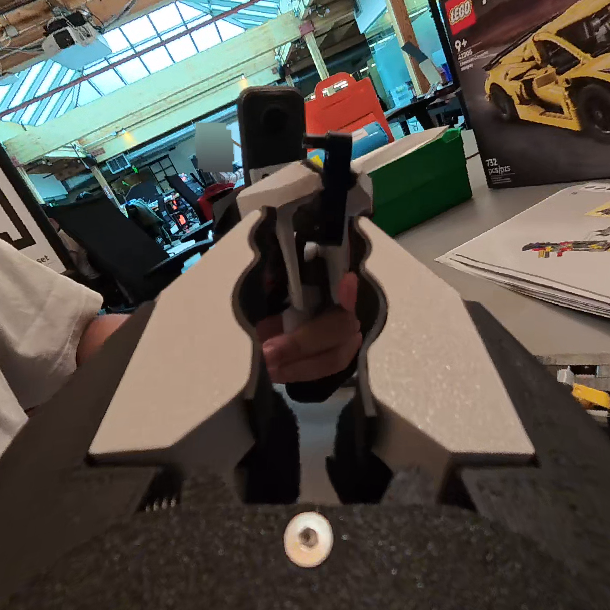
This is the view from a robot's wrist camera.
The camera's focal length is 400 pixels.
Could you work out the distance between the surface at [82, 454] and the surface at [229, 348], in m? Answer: It's about 0.029 m.
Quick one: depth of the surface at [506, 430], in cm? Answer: The surface at [506, 430] sits about 6.8 cm away.
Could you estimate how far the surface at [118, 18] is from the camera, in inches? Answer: 167.1 in, roughly.
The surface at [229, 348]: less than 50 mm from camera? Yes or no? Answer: No.
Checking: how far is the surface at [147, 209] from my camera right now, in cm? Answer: It's 441.5 cm away.
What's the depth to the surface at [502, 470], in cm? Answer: Somewhere near 6.4 cm.
